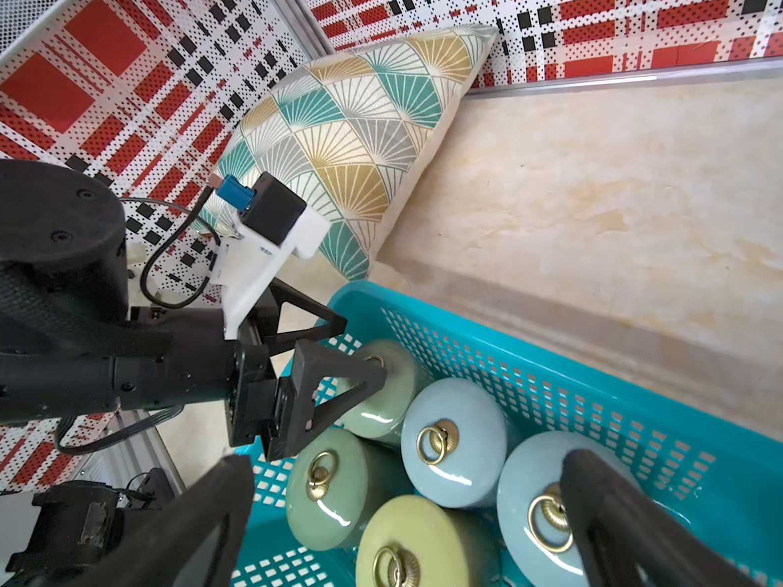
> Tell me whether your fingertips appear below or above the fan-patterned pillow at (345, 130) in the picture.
below
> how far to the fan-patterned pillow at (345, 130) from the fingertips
41.5 centimetres
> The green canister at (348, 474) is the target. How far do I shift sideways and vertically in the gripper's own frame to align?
4.4 centimetres to the left and 15.0 centimetres down
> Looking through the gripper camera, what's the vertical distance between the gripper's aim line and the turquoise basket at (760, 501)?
7.6 centimetres down
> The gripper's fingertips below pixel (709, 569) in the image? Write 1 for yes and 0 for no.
0
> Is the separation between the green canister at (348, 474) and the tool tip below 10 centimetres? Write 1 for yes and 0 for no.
0
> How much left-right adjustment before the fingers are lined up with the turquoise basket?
17.8 centimetres to the right
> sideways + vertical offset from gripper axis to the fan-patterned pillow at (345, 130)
7.7 centimetres to the left and 6.6 centimetres up
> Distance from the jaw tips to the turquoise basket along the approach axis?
4.4 centimetres
